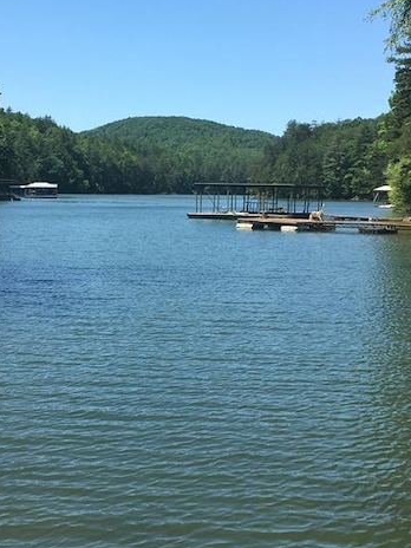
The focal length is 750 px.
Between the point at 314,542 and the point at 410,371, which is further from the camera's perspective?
the point at 410,371

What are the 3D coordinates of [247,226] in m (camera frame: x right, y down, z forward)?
(3.54, -4.06, 63.70)

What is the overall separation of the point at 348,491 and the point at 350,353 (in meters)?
6.91

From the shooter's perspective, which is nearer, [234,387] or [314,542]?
[314,542]

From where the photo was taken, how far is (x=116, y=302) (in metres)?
20.7

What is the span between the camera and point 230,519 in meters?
6.99

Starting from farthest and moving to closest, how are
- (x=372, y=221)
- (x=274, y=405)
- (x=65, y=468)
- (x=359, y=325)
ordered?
1. (x=372, y=221)
2. (x=359, y=325)
3. (x=274, y=405)
4. (x=65, y=468)

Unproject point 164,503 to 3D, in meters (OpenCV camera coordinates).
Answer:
(-0.40, 2.22, 7.28)

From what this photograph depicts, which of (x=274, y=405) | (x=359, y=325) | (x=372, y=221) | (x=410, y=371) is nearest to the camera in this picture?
(x=274, y=405)

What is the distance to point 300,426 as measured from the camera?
32.5 feet

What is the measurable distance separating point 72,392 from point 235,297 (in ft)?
37.5

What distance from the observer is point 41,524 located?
22.1 feet

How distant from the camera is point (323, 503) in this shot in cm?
742

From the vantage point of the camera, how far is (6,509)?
707 cm

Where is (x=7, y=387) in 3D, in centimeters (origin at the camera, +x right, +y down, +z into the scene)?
(-303, 174, 1143)

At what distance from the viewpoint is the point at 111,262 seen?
1297 inches

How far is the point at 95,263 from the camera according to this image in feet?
107

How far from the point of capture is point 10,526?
22.0ft

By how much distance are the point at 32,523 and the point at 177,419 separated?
3.47 m

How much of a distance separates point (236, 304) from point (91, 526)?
1425cm

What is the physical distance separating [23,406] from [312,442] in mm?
4058

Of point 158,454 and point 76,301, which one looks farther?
point 76,301

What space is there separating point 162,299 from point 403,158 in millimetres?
61990
